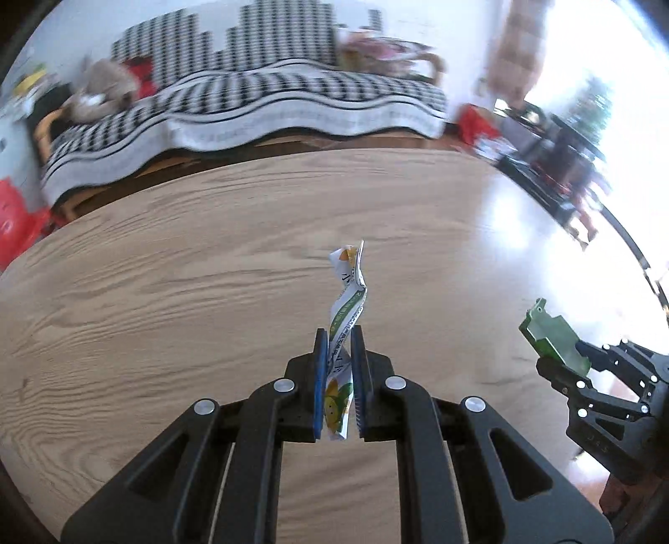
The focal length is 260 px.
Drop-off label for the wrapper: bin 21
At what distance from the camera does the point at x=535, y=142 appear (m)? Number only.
0.943
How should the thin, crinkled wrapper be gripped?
Gently, so it doesn't tear.
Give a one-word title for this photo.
Grasp
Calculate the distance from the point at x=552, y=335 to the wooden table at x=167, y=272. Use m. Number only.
0.351
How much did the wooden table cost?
Can't tell from the photo.
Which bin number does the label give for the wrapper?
Bin 21
